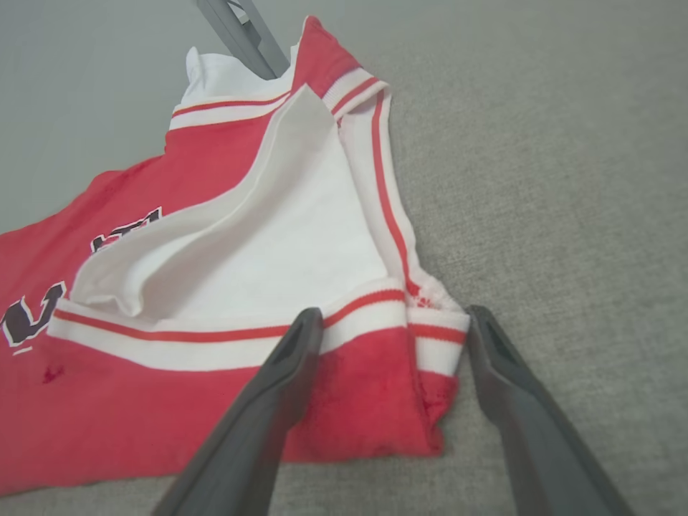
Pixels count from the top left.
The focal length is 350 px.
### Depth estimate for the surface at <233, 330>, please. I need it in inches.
5.0 inches.

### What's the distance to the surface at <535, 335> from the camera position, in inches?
Around 3.3 inches.

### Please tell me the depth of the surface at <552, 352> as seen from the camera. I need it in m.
Looks like 0.079 metres.

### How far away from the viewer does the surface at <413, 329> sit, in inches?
Roughly 3.7 inches.

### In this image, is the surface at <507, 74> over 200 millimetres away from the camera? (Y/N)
N.

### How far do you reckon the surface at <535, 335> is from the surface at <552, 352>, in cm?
roughly 0.6 centimetres

